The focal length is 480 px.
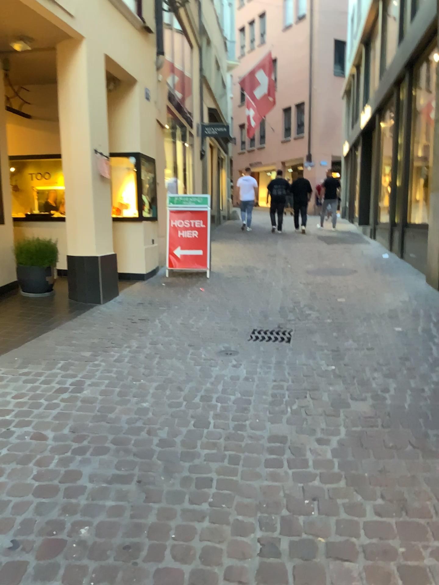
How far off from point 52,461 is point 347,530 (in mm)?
1335

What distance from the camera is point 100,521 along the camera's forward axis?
6.09 feet

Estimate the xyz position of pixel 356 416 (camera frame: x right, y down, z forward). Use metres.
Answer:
(0.75, 0.71, 2.64)

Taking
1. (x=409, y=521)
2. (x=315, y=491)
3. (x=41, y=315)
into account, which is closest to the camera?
(x=409, y=521)

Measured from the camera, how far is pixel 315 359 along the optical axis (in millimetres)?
3555

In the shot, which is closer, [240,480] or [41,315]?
[240,480]

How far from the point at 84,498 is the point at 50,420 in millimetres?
762

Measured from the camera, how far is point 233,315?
4832 millimetres

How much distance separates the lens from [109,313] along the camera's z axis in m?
4.90

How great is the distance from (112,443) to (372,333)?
2.48 metres

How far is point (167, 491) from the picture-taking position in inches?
80.4

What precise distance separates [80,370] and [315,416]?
5.41 ft

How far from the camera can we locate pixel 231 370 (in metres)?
3.39

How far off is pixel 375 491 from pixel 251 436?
27.3 inches

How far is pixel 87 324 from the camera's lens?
447 cm

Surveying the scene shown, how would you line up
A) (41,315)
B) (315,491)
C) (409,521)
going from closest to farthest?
(409,521), (315,491), (41,315)

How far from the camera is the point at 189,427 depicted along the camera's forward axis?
8.52 feet

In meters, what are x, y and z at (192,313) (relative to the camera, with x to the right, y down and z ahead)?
(-0.27, 0.27, 4.91)

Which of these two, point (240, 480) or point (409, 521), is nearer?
point (409, 521)

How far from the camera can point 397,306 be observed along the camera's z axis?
4.92 metres

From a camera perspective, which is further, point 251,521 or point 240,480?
point 240,480

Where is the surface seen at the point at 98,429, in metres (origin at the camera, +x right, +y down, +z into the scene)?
(-0.63, 0.76, 2.55)

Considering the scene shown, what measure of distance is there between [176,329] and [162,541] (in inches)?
105
